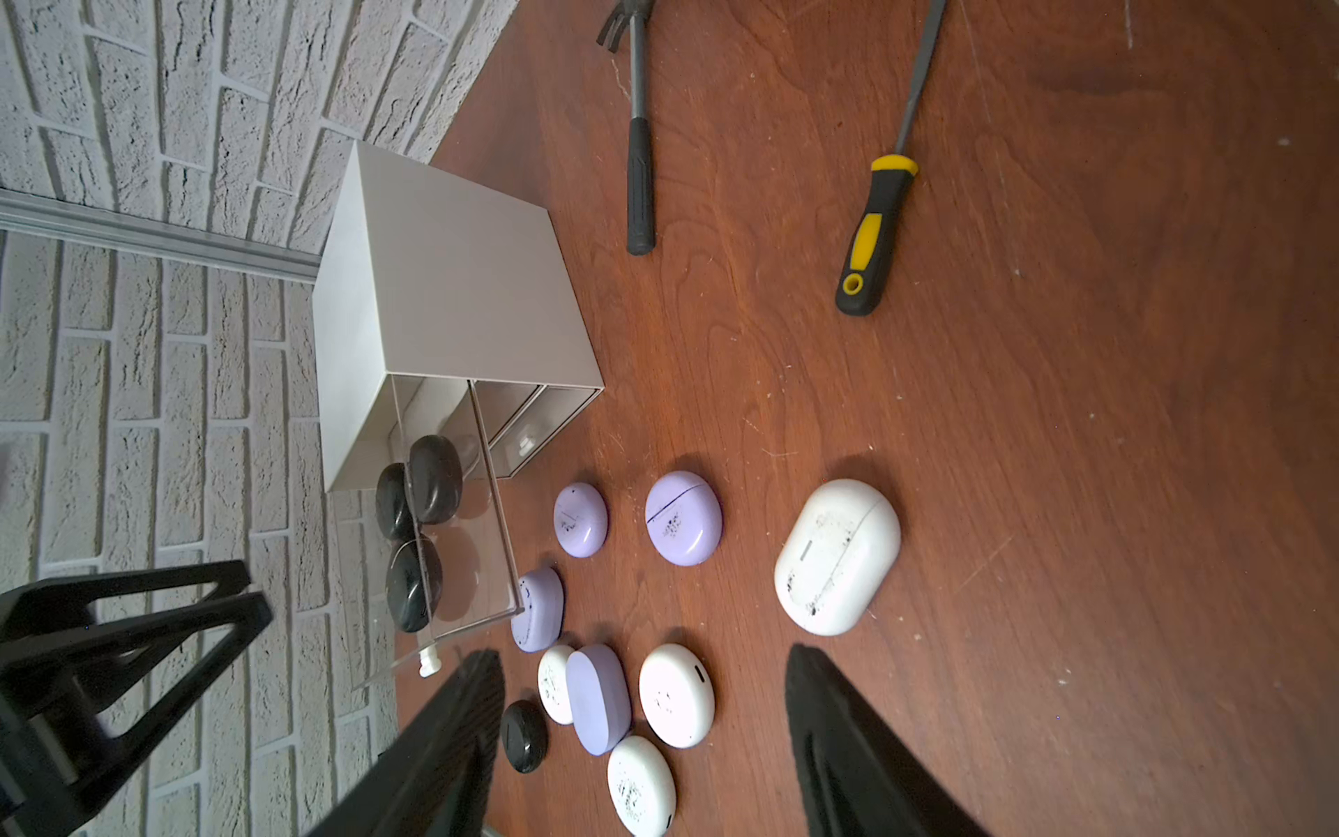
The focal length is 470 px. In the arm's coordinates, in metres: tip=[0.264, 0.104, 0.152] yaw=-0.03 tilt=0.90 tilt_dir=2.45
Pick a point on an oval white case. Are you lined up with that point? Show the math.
Oval white case: pixel (836, 556)
Where the gripper would land if lowered straight down: (877, 559)
Error right in the picture ≈ -0.014 m
Error up in the picture ≈ 0.000 m
Picture right, in the arm's axes = (cos(yaw), sin(yaw)) = (cos(-0.03), sin(-0.03)) = (1.000, -0.030)
Picture up, in the arm's axes = (-sin(yaw), cos(yaw)) = (0.030, 1.000)
Move = error right × picture right + error up × picture up = -0.014 × (1.000, -0.030) + 0.000 × (0.030, 1.000) = (-0.014, 0.000) m
New position = tip + move = (0.264, 0.104) + (-0.014, 0.000) = (0.250, 0.104) m
Length of the move = √((-0.014)² + 0.000²) = 0.014 m
Lined up (within 0.02 m)? 0.014 < 0.02, so yes
